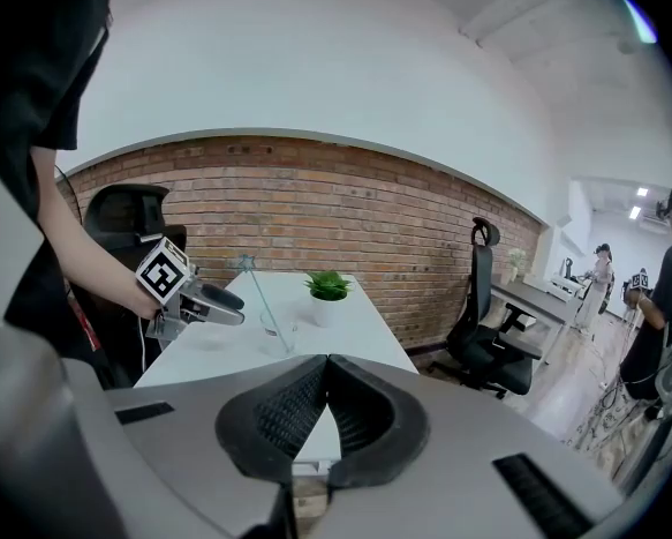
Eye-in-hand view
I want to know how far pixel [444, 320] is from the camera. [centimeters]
139.1
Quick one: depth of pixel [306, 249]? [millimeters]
935
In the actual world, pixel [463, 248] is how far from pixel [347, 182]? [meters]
1.032
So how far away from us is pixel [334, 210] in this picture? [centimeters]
90.8
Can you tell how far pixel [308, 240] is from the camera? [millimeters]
924
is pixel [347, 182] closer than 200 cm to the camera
yes
